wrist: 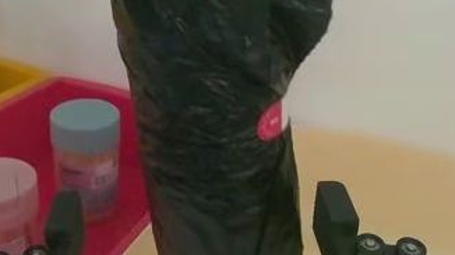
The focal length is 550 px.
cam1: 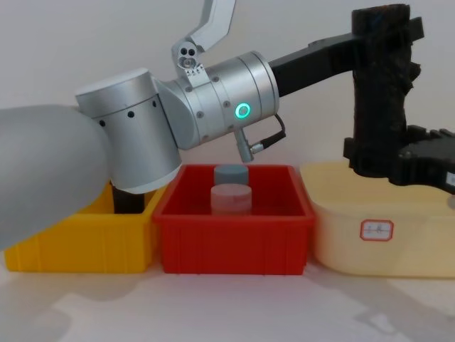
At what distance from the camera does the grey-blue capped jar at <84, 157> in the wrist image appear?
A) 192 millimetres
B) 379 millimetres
B
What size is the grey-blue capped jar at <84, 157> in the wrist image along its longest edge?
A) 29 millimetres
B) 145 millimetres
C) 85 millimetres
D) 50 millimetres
C
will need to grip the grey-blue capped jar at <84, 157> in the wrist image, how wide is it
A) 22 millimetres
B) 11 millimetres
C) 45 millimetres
C
